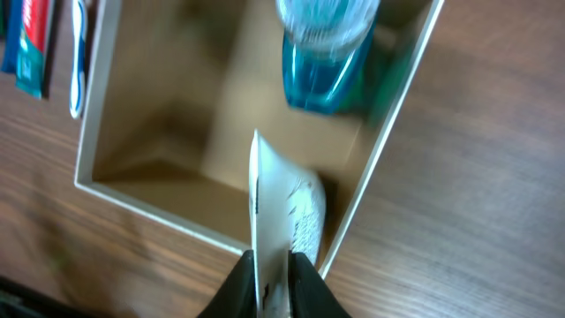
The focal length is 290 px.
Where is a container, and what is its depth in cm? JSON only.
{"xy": [185, 88], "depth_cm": 27.9}
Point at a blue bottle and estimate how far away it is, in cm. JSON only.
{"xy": [322, 57], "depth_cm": 14.2}
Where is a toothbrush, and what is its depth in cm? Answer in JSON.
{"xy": [81, 85], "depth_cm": 29.1}
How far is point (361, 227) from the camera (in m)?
0.276
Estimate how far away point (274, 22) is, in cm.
25.3
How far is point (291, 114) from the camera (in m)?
0.266
